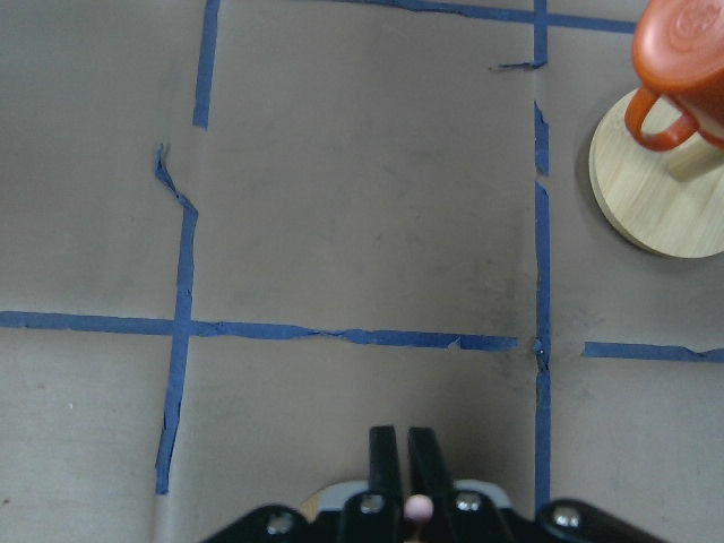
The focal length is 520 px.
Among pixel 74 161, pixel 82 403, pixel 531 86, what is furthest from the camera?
pixel 531 86

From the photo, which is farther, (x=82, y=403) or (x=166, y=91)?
(x=166, y=91)

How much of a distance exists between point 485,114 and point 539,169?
0.175ft

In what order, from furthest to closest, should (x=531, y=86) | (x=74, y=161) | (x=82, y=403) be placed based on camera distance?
1. (x=531, y=86)
2. (x=74, y=161)
3. (x=82, y=403)

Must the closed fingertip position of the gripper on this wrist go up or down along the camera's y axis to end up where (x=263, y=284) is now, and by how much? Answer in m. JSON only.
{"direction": "up", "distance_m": 0.049}

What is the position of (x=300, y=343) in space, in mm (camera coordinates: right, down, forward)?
(-44, 48, 336)

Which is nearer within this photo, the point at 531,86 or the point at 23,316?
the point at 23,316

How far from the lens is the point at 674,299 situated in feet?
1.178

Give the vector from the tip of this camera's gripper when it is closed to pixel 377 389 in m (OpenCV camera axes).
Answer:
(-0.005, 0.018, 0.176)

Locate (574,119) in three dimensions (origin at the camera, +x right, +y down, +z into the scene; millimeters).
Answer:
(146, -106, 373)

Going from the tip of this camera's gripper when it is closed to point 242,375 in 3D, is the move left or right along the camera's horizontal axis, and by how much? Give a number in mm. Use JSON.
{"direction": "left", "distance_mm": 91}

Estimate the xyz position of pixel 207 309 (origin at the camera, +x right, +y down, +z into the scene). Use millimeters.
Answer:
(-103, 27, 335)

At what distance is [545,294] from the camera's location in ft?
1.156

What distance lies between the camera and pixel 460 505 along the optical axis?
0.112 metres

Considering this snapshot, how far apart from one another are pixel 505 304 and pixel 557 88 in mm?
162

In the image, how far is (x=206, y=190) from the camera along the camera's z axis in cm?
34.6

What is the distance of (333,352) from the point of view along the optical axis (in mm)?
337

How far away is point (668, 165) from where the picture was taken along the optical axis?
0.357 m

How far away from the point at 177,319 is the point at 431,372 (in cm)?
16.7

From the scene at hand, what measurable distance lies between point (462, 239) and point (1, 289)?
0.297m

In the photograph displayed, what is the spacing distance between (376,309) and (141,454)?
17.0 centimetres

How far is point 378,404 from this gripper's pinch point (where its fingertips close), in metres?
0.177

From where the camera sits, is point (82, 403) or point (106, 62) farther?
point (106, 62)

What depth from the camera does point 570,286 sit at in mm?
355

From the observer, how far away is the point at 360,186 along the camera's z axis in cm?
35.4

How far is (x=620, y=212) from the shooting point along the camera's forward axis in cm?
35.2

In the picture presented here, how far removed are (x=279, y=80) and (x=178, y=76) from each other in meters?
0.069
